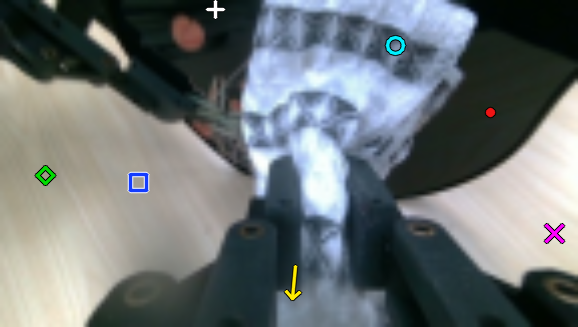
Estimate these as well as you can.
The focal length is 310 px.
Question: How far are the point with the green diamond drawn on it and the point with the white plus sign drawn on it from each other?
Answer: approx 21.2 centimetres

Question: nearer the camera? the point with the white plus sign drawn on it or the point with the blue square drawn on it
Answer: The point with the white plus sign drawn on it is nearer the lens.

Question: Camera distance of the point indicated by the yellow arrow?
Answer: It's about 8.4 centimetres away.

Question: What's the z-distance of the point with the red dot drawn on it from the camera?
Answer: Roughly 13.6 centimetres from the viewpoint.

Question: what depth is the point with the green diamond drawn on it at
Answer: Estimated at 24.2 centimetres.

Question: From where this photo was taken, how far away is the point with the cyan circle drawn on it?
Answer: Approximately 9.3 centimetres.

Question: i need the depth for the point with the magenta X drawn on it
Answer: It's roughly 20.0 centimetres from the lens.

